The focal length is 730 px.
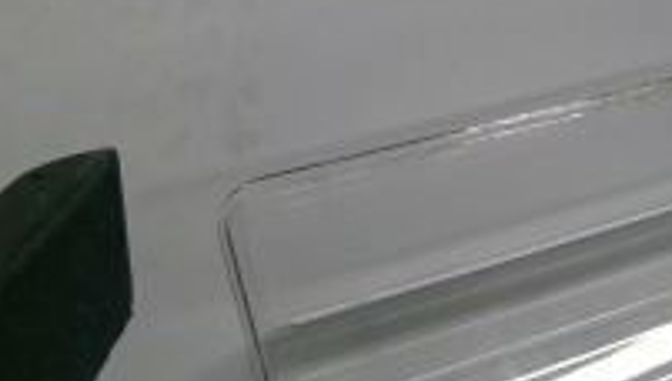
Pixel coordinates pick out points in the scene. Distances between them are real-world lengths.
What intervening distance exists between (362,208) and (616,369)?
0.091 m

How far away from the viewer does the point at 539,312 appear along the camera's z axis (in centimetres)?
22.3

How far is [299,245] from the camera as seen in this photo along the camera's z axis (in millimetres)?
233

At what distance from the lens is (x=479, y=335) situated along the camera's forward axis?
0.219 m

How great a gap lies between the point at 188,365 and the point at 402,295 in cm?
6.6

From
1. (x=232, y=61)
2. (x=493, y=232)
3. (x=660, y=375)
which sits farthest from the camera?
(x=232, y=61)

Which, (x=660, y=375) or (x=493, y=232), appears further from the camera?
(x=493, y=232)

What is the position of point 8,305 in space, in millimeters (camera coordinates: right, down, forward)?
(-31, 11, 70)

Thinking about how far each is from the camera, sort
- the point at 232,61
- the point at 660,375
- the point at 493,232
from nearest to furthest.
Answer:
the point at 660,375 → the point at 493,232 → the point at 232,61

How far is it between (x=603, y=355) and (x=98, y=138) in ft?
0.588

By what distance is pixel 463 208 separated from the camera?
0.795 feet

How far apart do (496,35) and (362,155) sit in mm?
82

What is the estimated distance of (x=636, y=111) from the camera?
267 millimetres

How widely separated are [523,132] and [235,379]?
0.432 feet

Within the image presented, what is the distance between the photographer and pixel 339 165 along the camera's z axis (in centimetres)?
25.1

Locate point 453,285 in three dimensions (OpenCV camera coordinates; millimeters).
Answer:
(37, 29, 227)

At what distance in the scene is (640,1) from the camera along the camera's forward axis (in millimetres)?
300

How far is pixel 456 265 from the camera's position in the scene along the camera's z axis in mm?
231

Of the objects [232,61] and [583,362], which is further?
[232,61]

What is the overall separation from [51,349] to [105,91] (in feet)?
0.663

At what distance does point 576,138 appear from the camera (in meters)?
0.259

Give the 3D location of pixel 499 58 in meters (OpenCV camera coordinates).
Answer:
(0.064, -0.052, 0.280)

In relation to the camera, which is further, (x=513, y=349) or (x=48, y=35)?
(x=48, y=35)
